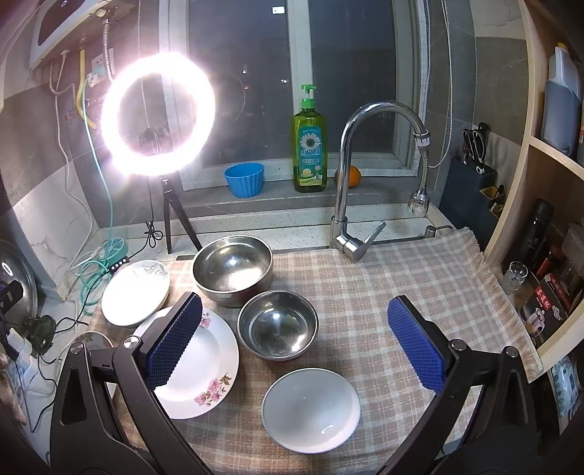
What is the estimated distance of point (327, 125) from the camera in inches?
23.69

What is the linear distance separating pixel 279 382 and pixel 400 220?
1.817 feet

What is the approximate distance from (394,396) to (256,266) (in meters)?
0.315

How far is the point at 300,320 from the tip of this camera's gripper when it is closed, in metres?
0.203

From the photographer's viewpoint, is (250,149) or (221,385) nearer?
(221,385)

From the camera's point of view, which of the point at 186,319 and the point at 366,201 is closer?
the point at 186,319

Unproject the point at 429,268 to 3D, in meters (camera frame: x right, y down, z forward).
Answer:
(0.288, 0.078, 0.410)

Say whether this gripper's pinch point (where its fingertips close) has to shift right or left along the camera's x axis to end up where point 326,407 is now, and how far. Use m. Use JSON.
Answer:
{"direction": "right", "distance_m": 0.038}

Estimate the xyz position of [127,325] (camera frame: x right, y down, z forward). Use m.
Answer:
(-0.291, 0.166, 0.291)

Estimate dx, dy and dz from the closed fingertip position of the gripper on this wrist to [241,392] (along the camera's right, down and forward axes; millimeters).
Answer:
(-72, 184, 117)

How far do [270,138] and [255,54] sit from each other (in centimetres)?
25.9

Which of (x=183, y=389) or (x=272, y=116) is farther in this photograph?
(x=272, y=116)

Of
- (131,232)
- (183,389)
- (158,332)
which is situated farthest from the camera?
(131,232)

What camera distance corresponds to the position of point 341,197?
414 mm

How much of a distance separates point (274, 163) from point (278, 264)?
32.6 cm

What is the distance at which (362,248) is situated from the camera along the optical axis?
16.84 inches

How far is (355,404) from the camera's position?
0.186 metres

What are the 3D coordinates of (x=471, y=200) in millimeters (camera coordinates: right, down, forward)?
(467, -82, 446)

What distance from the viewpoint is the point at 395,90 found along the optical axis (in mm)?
549

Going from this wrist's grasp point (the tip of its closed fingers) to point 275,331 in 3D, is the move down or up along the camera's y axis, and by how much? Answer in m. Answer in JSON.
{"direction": "down", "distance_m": 0.110}

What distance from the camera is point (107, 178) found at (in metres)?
0.486

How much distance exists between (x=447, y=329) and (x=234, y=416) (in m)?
0.361

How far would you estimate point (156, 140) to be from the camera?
0.381 metres

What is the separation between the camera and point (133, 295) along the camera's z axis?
0.379 m

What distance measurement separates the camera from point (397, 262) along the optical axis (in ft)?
1.420

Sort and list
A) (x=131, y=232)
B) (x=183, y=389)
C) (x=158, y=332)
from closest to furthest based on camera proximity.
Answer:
1. (x=158, y=332)
2. (x=183, y=389)
3. (x=131, y=232)

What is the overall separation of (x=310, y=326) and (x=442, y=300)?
264mm
